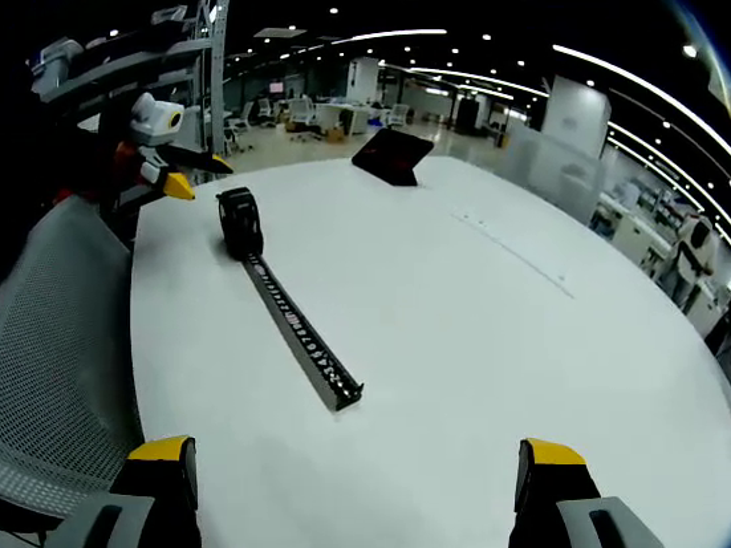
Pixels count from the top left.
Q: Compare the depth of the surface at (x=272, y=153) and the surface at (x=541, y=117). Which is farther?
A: surface at (x=541, y=117)
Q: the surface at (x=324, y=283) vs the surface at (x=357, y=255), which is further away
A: surface at (x=357, y=255)
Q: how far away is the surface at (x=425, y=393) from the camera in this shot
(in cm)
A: 23.2
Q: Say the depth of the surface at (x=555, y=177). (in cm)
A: 93.3
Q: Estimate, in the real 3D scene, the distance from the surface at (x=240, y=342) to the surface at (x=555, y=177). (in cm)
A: 124.0
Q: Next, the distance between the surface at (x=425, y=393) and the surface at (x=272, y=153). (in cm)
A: 382.6
